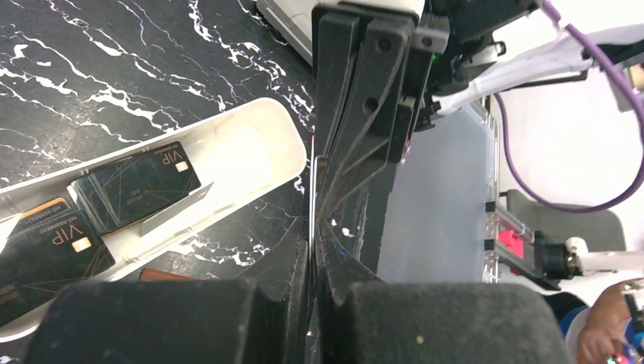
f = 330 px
From pixel [367, 102], how far is pixel [587, 66] (millimeters)? Leave out the unit. 366
From pixel [626, 218], how far is pixel [222, 152] (millimeters)? Leave out the unit. 2350
From pixel [85, 89], how far is pixel [457, 226] (millimeters)? Leave out the unit. 751
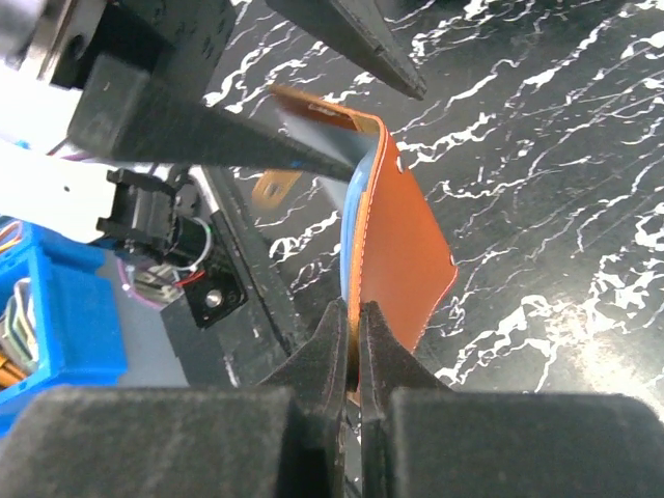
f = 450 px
From pixel [354, 107], how far is pixel [365, 224] (millimeters)? Leave out the unit. 421
From pixel [391, 79], how far is pixel [18, 412] (millimeters)? Leave out the unit. 557
From pixel [310, 54], how far is pixel [309, 301] (millimeters)? Leave out the unit. 316
